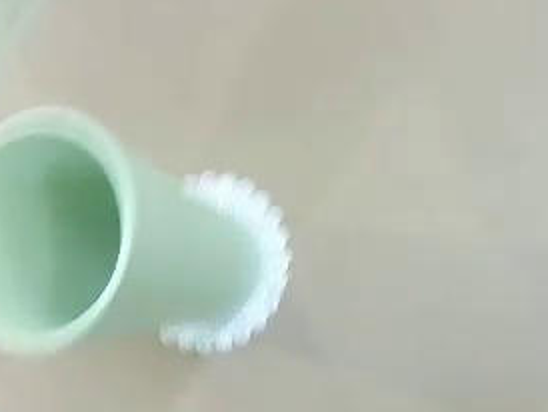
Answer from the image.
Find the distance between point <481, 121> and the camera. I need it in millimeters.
Roughly 373 millimeters.
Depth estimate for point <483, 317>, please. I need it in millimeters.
356 millimeters from the camera.
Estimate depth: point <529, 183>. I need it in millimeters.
Somewhere near 360 millimeters.
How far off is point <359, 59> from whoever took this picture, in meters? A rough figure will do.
Depth: 0.40 meters.
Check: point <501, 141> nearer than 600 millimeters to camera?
yes
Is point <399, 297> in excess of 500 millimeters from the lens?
no
